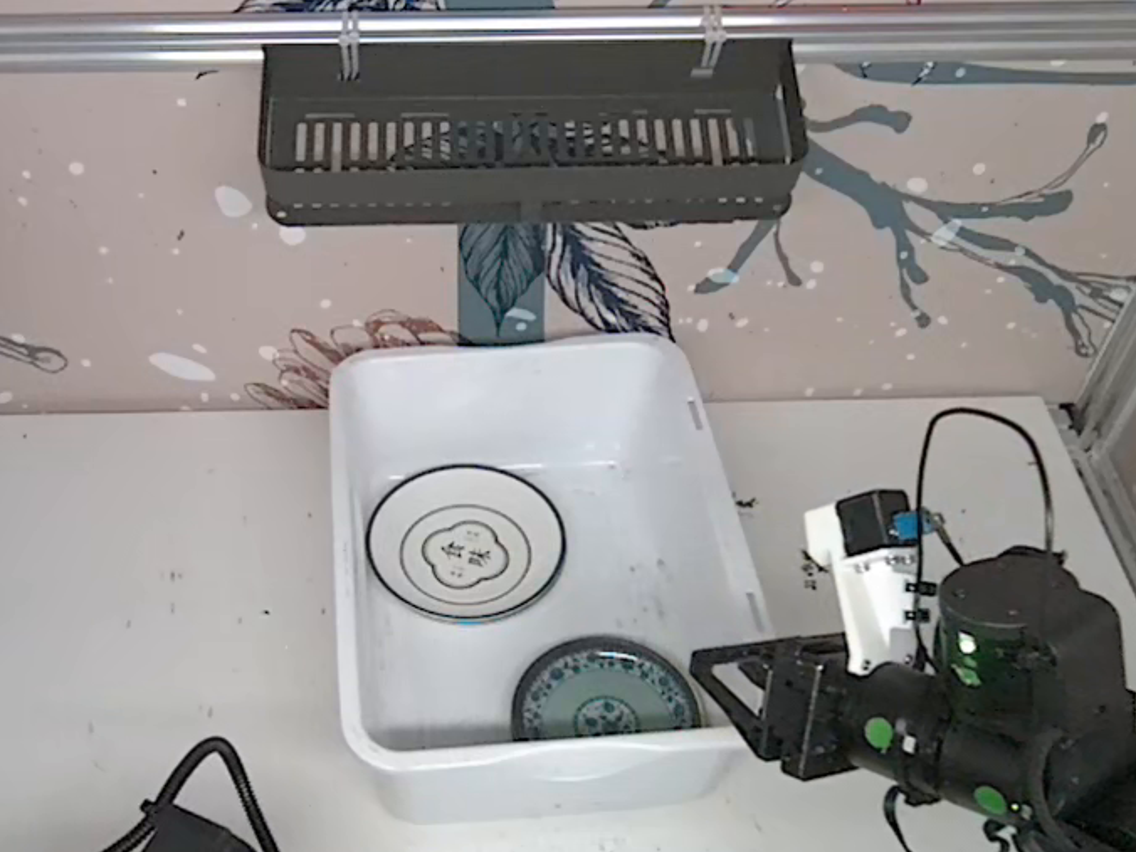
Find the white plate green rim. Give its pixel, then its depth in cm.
(451, 541), 111.1 cm
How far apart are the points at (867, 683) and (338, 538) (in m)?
0.46
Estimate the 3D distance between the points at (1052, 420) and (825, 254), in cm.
31.5
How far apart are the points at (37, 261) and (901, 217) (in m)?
0.79
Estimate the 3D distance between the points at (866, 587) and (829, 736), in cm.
7.9
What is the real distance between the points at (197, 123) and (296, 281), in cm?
18.0
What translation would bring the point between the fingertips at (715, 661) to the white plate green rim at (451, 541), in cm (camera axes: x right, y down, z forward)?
-15.4, -6.5, 39.9
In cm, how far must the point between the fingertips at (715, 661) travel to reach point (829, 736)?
10.3
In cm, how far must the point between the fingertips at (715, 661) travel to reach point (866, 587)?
11.1
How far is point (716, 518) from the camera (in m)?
0.96
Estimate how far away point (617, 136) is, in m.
1.08
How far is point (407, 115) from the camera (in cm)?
96.2
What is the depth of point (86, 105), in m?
1.03
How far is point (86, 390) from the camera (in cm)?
124.5
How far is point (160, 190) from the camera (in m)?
1.08
